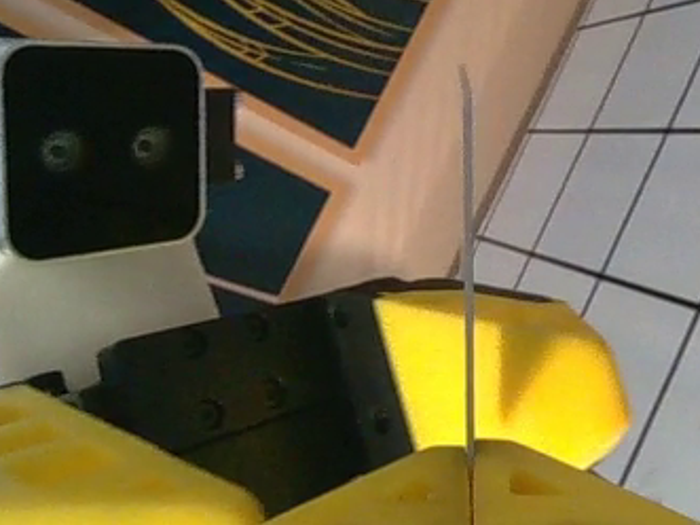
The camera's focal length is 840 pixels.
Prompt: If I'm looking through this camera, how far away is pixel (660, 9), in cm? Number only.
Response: 56.9

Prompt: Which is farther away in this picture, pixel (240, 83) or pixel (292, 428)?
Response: pixel (240, 83)

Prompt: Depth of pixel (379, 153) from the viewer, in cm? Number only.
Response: 76.1

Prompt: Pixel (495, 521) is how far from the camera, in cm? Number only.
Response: 7.3

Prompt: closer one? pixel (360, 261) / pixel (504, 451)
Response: pixel (504, 451)

